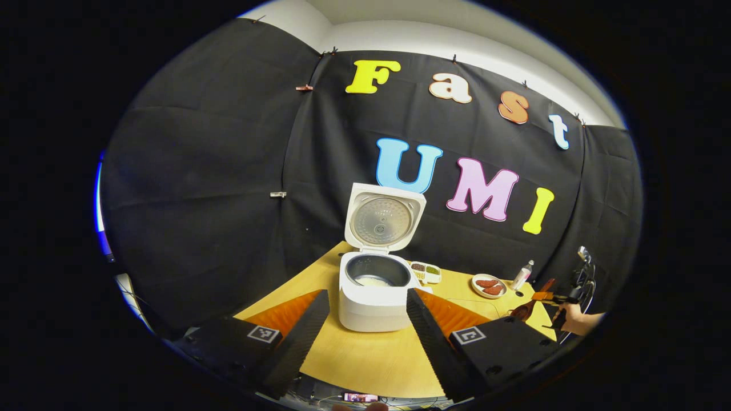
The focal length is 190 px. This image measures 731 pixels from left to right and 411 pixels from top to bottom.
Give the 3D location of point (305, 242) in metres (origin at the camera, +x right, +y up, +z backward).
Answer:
(-0.370, -0.229, -1.052)

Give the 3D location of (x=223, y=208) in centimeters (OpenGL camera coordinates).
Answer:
(-61.7, 0.3, -61.2)

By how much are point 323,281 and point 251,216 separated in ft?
1.68

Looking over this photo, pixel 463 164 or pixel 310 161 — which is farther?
pixel 310 161

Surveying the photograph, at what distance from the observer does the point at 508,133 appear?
66.4 cm

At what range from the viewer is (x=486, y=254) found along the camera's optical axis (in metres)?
0.83

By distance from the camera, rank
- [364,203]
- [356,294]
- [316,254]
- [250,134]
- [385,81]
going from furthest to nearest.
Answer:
1. [316,254]
2. [385,81]
3. [250,134]
4. [364,203]
5. [356,294]

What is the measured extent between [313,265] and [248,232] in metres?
0.40

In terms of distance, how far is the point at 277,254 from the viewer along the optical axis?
3.269 feet

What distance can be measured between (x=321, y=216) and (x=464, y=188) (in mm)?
783

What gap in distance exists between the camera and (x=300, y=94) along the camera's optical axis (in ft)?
2.74

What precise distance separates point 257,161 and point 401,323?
93.3 centimetres

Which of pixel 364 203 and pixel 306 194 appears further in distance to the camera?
pixel 306 194

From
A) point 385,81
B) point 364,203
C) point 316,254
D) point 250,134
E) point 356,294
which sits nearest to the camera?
point 356,294

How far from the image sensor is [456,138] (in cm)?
77.6

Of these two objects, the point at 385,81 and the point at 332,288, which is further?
the point at 385,81

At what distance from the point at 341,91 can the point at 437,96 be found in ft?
1.75

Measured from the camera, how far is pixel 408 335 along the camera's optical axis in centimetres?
40.5

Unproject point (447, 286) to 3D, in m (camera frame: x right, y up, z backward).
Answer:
(0.365, -0.394, -0.691)

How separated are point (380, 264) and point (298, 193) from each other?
656mm

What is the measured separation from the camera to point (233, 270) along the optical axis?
0.69 meters

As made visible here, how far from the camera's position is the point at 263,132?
718 mm

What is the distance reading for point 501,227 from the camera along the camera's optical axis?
0.79 metres
